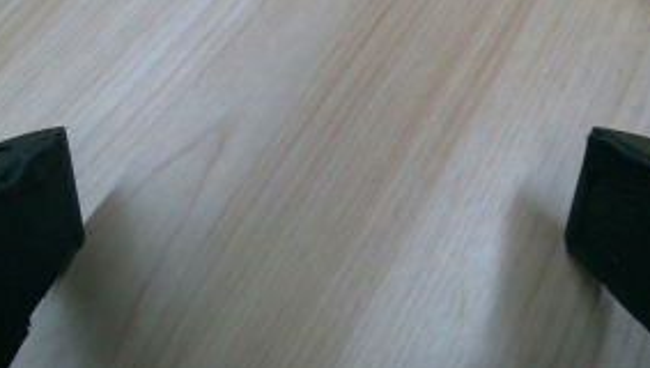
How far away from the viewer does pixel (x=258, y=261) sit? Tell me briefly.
Roughly 9.5 centimetres from the viewpoint.
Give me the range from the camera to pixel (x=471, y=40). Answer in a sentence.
I'd estimate 11.5 centimetres.
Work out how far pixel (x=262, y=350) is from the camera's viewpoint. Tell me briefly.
Somewhere near 9.0 centimetres.
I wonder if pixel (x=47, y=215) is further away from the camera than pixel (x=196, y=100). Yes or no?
No.
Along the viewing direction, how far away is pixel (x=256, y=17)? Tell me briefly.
Roughly 11.3 centimetres from the viewpoint.
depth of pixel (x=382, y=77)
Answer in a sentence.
That's 11.1 centimetres.
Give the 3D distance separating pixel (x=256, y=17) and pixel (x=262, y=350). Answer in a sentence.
It comes to 7.2 centimetres.
